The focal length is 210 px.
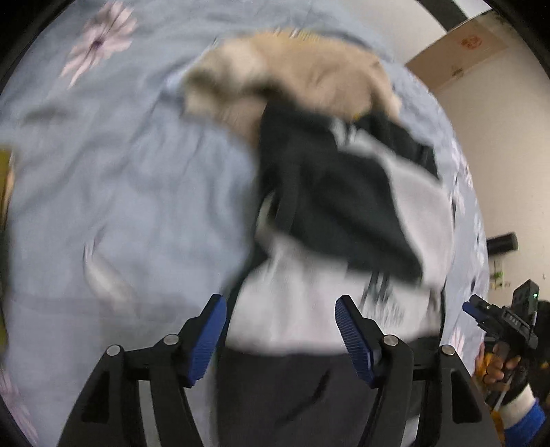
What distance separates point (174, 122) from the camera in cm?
17.5

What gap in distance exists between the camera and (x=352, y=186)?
18.2 cm

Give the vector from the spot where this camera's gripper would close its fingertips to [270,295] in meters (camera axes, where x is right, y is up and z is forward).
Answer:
(-0.007, -0.016, 0.057)

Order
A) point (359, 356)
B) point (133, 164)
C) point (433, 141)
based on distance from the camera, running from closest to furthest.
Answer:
point (359, 356)
point (133, 164)
point (433, 141)

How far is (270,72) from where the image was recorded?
0.499ft

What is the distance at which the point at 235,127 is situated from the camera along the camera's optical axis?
184mm

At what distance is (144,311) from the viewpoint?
159 millimetres

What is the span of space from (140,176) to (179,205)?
52mm

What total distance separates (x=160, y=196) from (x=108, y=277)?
9.5 cm

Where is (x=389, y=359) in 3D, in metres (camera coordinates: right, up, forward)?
(0.042, -0.045, 0.062)

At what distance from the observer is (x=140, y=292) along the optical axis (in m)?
0.161

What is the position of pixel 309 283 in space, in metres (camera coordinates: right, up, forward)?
(0.029, -0.041, 0.193)

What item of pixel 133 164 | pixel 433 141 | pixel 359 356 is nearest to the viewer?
pixel 359 356

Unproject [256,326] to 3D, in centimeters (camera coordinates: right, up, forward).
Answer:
(-2.0, -7.9, 18.0)

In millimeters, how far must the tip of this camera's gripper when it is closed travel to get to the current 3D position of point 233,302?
72

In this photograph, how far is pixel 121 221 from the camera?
160mm

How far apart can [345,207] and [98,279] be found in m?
0.243

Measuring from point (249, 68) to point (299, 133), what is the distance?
0.274 feet

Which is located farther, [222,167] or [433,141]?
[433,141]

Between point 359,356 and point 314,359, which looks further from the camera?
point 314,359

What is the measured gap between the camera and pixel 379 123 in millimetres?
202

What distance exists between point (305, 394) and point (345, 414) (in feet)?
0.282

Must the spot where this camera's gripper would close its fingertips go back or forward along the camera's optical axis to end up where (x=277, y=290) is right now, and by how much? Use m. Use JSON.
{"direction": "forward", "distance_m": 0.058}

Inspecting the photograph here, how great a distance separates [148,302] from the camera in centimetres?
16.3

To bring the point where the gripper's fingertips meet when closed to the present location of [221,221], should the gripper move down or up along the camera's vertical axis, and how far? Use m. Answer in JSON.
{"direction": "up", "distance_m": 0.052}

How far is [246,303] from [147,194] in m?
0.141

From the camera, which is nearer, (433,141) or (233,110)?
(233,110)
